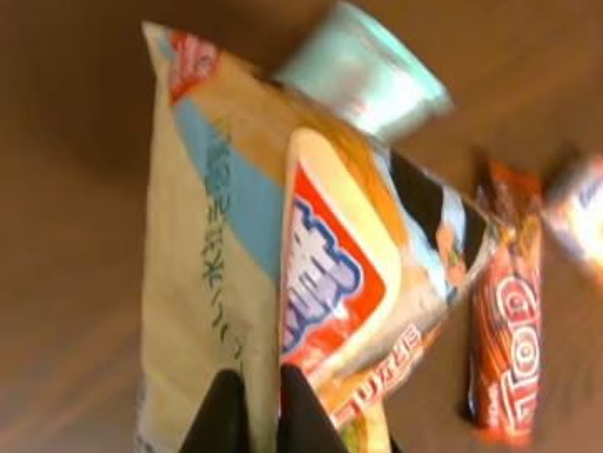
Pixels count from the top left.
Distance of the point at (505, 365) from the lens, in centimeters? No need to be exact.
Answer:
36 cm
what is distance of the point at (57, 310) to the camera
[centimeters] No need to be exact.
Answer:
28 cm
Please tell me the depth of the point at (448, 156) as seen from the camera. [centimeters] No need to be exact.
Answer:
38 cm
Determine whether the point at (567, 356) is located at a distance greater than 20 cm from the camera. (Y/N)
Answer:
Y
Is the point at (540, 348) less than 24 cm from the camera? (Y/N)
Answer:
N
